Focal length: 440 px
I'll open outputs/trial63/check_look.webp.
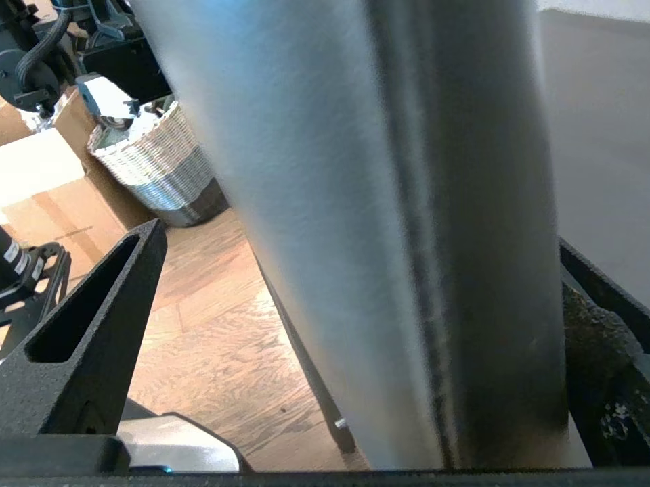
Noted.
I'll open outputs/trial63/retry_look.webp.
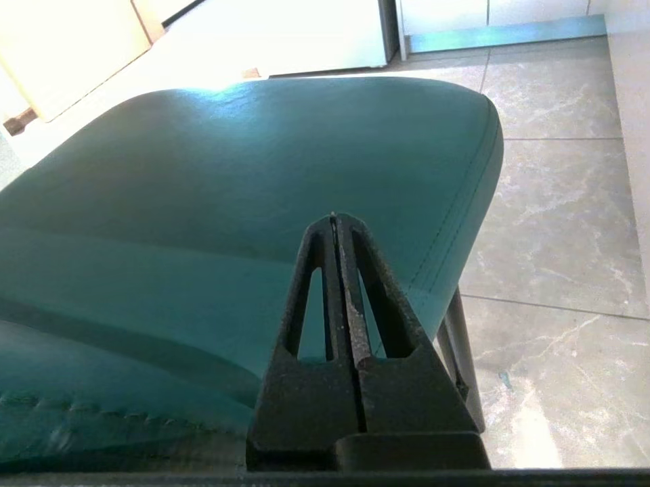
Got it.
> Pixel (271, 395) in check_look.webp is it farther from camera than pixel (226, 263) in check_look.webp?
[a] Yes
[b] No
b
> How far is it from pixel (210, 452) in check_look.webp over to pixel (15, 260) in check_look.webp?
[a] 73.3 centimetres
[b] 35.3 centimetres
b
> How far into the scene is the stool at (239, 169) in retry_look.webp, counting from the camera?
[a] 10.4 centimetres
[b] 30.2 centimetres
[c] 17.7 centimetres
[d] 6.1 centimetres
b
